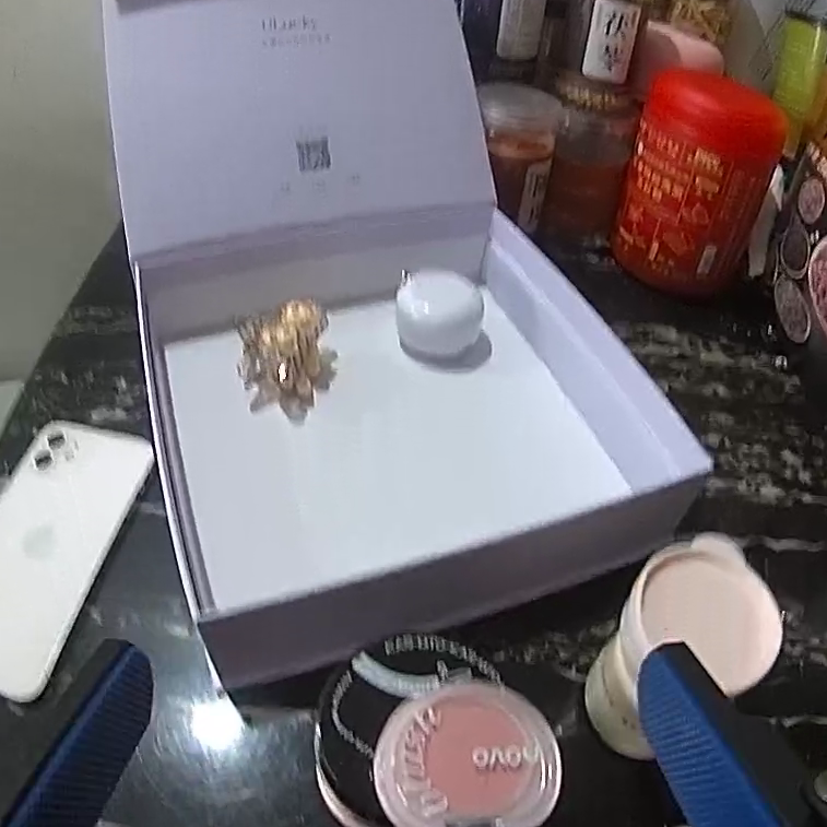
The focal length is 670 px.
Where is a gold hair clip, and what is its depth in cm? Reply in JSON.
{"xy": [288, 363], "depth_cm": 33.7}
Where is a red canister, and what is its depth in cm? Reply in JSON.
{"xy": [707, 151], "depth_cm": 36.5}
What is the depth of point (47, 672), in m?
0.24
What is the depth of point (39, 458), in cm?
31.0
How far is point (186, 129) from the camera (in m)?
0.34
